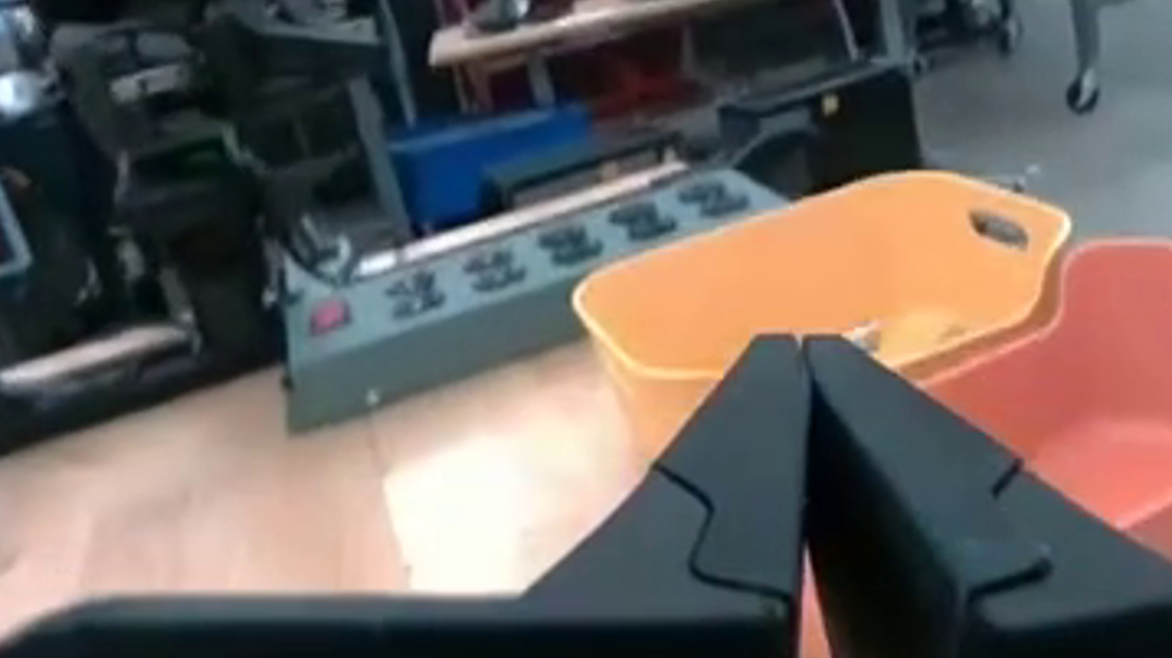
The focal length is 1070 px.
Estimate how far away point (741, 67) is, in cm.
328.1
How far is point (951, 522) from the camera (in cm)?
6.7
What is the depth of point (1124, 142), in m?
3.251
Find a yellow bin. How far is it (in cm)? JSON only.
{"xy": [898, 263], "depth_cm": 55.4}
